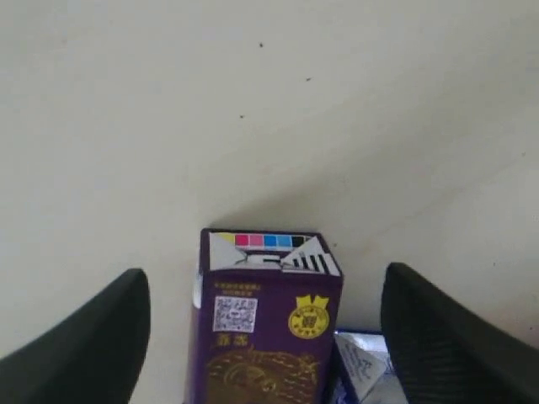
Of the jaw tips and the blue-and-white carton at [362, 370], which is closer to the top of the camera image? The jaw tips
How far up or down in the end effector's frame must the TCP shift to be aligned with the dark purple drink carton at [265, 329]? Down: 2.3 cm
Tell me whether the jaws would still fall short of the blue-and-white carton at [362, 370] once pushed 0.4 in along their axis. Yes
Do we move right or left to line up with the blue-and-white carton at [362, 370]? Right
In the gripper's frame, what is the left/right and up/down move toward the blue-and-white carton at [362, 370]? Right: 3.6 cm / down: 5.0 cm
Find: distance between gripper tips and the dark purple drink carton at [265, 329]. Roughly 2.7 cm
